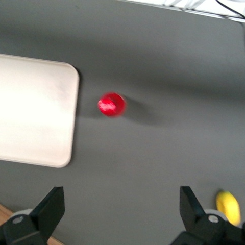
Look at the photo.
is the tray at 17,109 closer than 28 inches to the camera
Yes
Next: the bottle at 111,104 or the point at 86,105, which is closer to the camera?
The bottle at 111,104
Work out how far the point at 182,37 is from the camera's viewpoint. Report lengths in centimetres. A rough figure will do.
Approx. 48 centimetres
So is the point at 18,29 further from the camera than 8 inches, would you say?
Yes
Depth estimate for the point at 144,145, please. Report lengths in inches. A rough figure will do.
Approx. 20 inches
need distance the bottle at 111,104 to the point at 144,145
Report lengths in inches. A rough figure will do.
Approx. 9 inches
